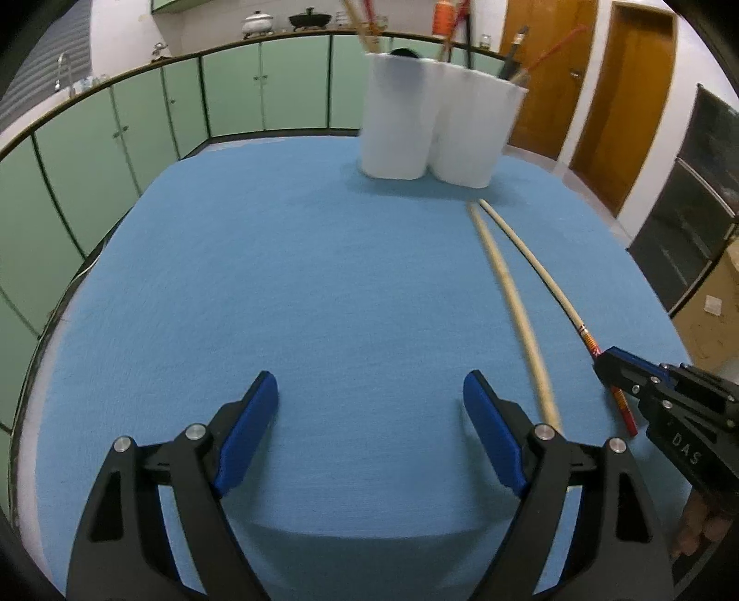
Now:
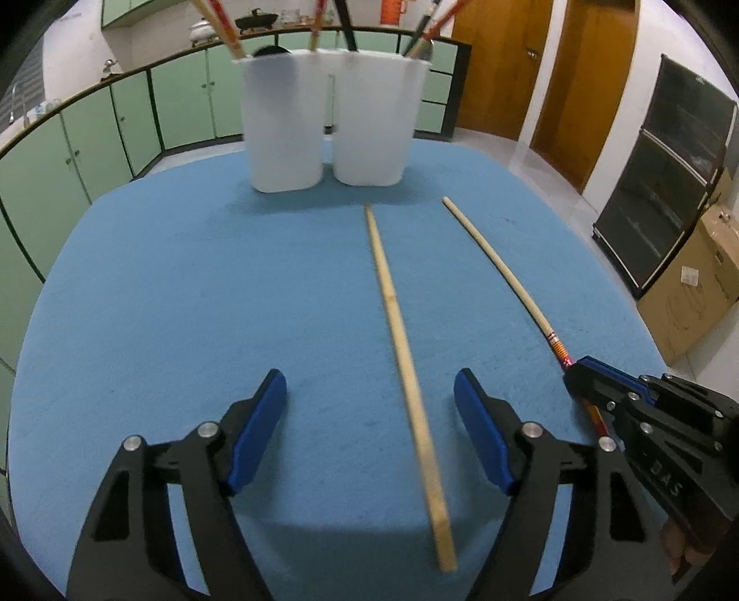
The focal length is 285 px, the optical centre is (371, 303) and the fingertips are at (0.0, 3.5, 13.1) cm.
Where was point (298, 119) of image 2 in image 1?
[417, 118]
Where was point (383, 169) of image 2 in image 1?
[477, 173]
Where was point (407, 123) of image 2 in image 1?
[502, 137]
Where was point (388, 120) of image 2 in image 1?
[488, 132]
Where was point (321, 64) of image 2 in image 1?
[444, 75]
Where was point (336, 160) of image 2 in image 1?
[438, 159]
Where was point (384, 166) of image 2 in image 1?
[479, 170]
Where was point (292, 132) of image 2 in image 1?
[410, 129]
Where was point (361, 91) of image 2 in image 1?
[471, 104]
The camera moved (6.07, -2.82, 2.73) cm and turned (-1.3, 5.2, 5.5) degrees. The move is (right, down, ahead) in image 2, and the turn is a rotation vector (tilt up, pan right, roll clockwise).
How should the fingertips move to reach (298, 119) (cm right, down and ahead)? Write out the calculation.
Same point in image 1: (417, 118)
Lens distortion: too large to triangulate
Depth by eye ~ 17.7 cm
Right of the camera ~ -5.5 cm
Down from the camera ~ -13.9 cm
From the fingertips = (right, down, depth) - fingertips = (-5.5, -13.9, 17.7) - (0.0, 3.5, 13.1) = (-5.5, -17.4, 4.6) cm
Would closing now pinch that exact spot? no
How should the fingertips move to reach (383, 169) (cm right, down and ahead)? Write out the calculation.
Same point in image 1: (477, 173)
Lens distortion: too large to triangulate
Depth by eye ~ 23.2 cm
Right of the camera ~ 1.1 cm
Down from the camera ~ -11.8 cm
From the fingertips = (right, down, depth) - fingertips = (1.1, -11.8, 23.2) - (0.0, 3.5, 13.1) = (1.1, -15.3, 10.1) cm
Would closing now pinch that exact spot? no
